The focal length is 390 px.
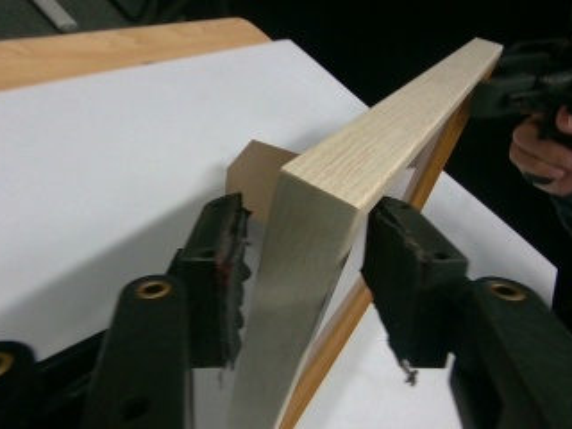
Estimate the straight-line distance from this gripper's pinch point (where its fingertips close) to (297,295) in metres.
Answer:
0.026

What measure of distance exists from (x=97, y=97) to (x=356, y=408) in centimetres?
32.9

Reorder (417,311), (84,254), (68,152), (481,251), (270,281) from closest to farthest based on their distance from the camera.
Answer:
(417,311)
(270,281)
(84,254)
(68,152)
(481,251)

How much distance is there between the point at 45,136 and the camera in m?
0.287

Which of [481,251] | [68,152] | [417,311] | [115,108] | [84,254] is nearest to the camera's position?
[417,311]

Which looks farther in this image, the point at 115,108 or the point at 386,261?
the point at 115,108

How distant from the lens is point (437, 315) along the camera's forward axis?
73 millimetres

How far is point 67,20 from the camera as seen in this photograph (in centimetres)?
131.9

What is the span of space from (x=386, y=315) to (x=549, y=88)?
0.249m

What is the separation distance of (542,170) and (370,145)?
0.304 metres

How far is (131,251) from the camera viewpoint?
0.264 meters

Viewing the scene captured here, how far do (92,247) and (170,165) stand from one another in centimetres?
10.4

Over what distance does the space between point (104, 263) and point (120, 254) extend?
0.040 feet

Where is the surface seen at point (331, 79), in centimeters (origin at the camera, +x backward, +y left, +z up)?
(-57.7, -6.7, 20.0)

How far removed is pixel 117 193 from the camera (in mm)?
286

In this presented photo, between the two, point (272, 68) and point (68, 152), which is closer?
point (68, 152)

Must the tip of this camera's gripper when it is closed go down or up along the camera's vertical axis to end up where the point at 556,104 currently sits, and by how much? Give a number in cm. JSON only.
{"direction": "up", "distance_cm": 8.0}

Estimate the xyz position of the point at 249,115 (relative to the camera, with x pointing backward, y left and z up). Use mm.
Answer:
(-425, 41, 109)

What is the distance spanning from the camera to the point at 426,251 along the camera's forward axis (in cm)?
7.4

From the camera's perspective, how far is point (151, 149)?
329 millimetres

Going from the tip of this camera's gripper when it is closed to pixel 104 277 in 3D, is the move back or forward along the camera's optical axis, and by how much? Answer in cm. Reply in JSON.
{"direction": "forward", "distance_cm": 13.0}

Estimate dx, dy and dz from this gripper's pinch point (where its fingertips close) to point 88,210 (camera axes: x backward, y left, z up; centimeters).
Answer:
(-15.3, 14.4, 1.1)

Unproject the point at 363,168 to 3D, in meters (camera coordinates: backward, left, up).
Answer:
(-0.086, -0.017, 0.010)

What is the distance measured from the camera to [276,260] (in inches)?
3.52

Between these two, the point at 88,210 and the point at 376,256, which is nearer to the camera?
the point at 376,256

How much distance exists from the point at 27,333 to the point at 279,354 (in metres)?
0.177

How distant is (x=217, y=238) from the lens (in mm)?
81
